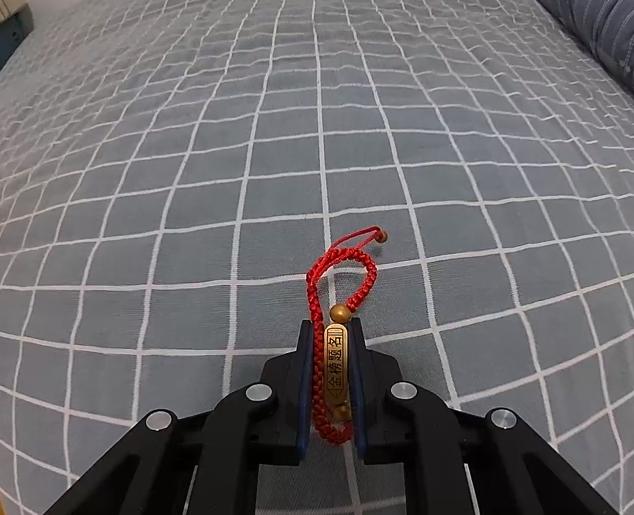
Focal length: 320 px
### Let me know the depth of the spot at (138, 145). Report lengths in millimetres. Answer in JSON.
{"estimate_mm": 229}

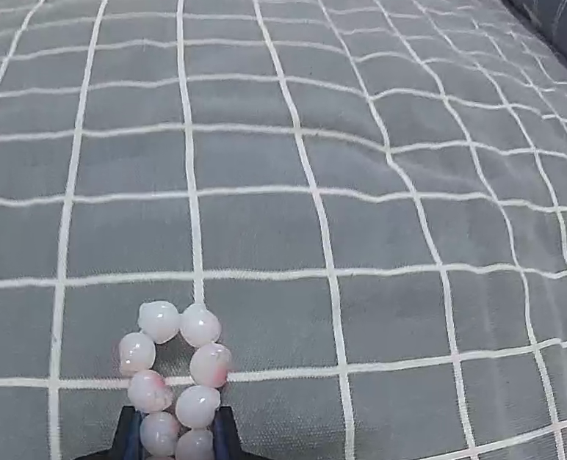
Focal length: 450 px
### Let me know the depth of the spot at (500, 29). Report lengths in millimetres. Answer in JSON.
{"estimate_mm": 368}

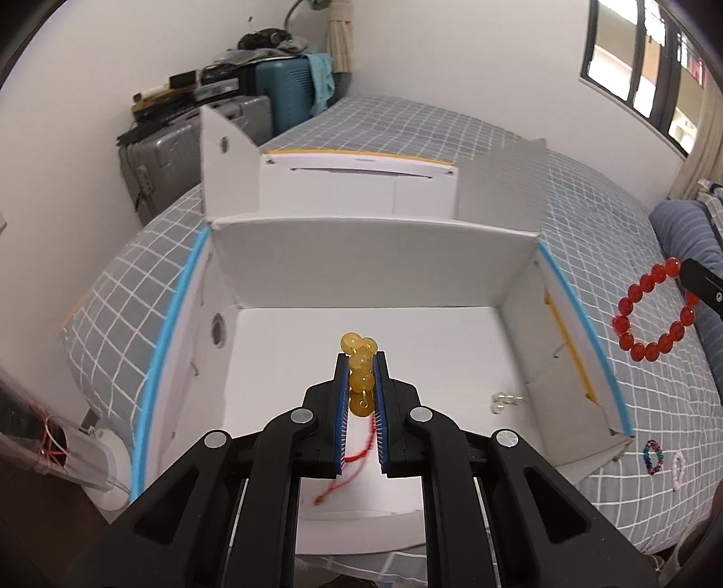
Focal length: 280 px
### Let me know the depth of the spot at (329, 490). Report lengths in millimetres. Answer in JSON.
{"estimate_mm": 191}

